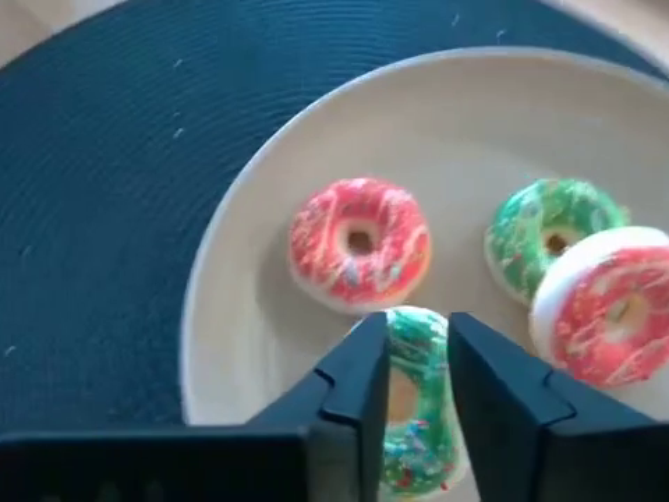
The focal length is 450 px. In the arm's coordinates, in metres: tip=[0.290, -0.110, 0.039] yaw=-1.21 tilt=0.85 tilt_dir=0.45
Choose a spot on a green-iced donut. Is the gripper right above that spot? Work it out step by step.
Green-iced donut: at (421, 405)
Going straight down, the gripper lands at: (425, 338)
Error right in the picture ≈ -0.002 m
Error up in the picture ≈ -0.015 m
Picture right, in the arm's axes = (cos(yaw), sin(yaw)) = (cos(-1.21), sin(-1.21)) = (0.353, -0.936)
Picture up, in the arm's axes = (-sin(yaw), cos(yaw)) = (0.936, 0.353)
Move = error right * picture right + error up * picture up = -0.002 * (0.353, -0.936) + (-0.015) * (0.936, 0.353) = (-0.015, -0.003) m
New position = tip + move = (0.290, -0.110) + (-0.015, -0.003) = (0.275, -0.113) m
Distance to move = sqrt((-0.015)^2 + (-0.003)^2) = 0.015 m
Lined up (within 0.02 m)? 0.015 < 0.02, so yes
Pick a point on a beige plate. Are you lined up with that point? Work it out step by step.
Beige plate: at (487, 126)
Going straight down, the gripper lands at: (425, 338)
Error right in the picture ≈ 0.028 m
Error up in the picture ≈ 0.096 m
Picture right, in the arm's axes = (cos(yaw), sin(yaw)) = (cos(-1.21), sin(-1.21)) = (0.353, -0.936)
Picture up, in the arm's axes = (-sin(yaw), cos(yaw)) = (0.936, 0.353)
Move = error right * picture right + error up * picture up = 0.028 * (0.353, -0.936) + 0.096 * (0.936, 0.353) = (0.100, 0.008) m
New position = tip + move = (0.290, -0.110) + (0.100, 0.008) = (0.390, -0.102) m
Distance to move = sqrt(0.100^2 + 0.008^2) = 0.100 m
Lined up (within 0.02 m)? 0.100 >= 0.02, so no
